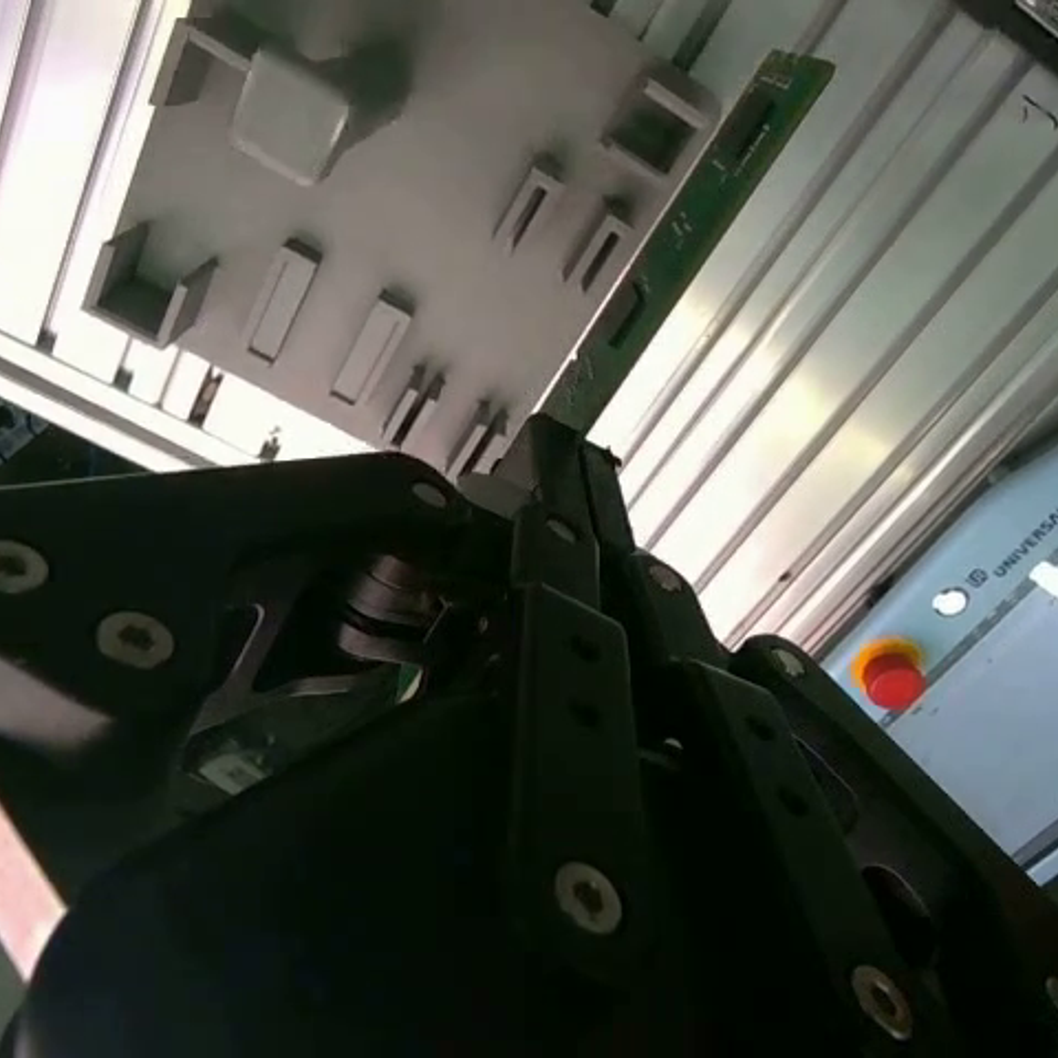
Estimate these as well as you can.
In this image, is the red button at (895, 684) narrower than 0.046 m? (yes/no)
yes
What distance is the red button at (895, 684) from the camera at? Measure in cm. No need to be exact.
The camera is 45 cm from the red button at (895, 684).
